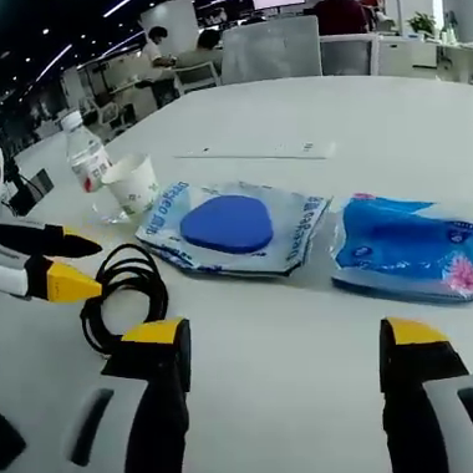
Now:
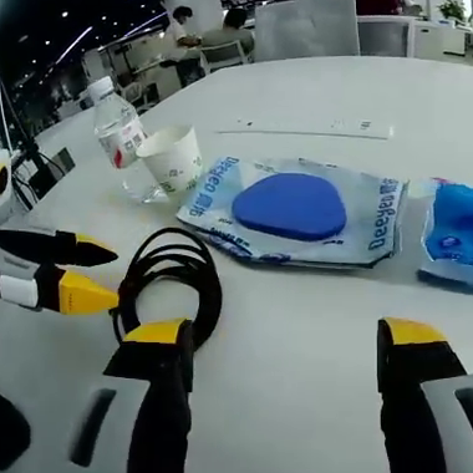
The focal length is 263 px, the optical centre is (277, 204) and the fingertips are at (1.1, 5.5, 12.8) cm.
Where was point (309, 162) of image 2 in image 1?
[247, 185]
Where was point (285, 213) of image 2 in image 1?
[222, 230]
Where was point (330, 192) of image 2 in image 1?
[261, 211]
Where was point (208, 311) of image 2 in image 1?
[157, 316]
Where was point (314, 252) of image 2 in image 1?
[241, 263]
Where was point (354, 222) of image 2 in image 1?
[280, 236]
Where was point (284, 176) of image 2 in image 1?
[225, 198]
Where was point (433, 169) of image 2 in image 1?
[366, 185]
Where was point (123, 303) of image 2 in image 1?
[91, 309]
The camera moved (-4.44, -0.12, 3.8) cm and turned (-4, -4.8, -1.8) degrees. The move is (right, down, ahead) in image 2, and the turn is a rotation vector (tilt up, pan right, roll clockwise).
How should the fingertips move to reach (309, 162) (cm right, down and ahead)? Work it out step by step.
Match in image 1: (247, 185)
Lens distortion: small
Without the rotation = (247, 185) rotated by (4, 4.8, 1.8) degrees = (270, 166)
Shift in x = 270 − 309 = -39 px
Pixels from centre = 270 − 277 = -7 px
Depth = (focal length × move right − pixels from centre × move ahead) ÷ shift = (263 × (-4.44) − (-7) × 3.8) ÷ (-39) = (-1167.72 − (-26.6)) ÷ (-39) = -1141.12 ÷ (-39) = 29.3 cm
Right of the camera = (x − centre x) × depth ÷ focal length = (309 − 277) × 29.3 ÷ 263 = 3.6 cm
Down from the camera = (y − centre y) × depth ÷ focal length = (162 − 204) × 29.3 ÷ 263 = -4.7 cm
From the fingertips = (right, down, depth) − fingertips = (3.6, -4.7, 29.3) − (1.1, 5.5, 12.8) = (2.5, -10.2, 16.5) cm
Between the fingers? no
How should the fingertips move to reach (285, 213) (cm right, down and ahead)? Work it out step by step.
Match in image 1: (222, 230)
Lens distortion: small
Without the rotation = (222, 230) rotated by (4, 4.8, 1.8) degrees = (244, 210)
Shift in x = 244 − 285 = -41 px
Pixels from centre = 244 − 277 = -33 px
Depth = (focal length × move right − pixels from centre × move ahead) ÷ shift = (263 × (-4.44) − (-33) × 3.8) ÷ (-41) = (-1167.72 − (-125.4)) ÷ (-41) = -1042.32 ÷ (-41) = 25.4 cm
Right of the camera = (x − centre x) × depth ÷ focal length = (285 − 277) × 25.4 ÷ 263 = 0.8 cm
Down from the camera = (y − centre y) × depth ÷ focal length = (213 − 204) × 25.4 ÷ 263 = 0.9 cm
From the fingertips = (right, down, depth) − fingertips = (0.8, 0.9, 25.4) − (1.1, 5.5, 12.8) = (-0.3, -4.6, 12.6) cm
Between the fingers? no
